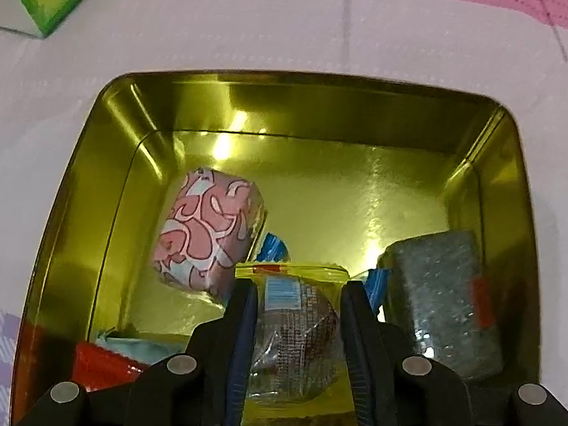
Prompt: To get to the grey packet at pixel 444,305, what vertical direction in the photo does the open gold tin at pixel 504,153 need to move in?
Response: down

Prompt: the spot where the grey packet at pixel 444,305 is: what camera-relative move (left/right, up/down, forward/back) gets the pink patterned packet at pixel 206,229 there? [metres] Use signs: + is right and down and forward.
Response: [0.087, 0.026, -0.017]

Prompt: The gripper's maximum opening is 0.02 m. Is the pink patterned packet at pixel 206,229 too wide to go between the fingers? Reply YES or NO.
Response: YES

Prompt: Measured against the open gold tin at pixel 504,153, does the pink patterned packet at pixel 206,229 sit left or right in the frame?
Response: left

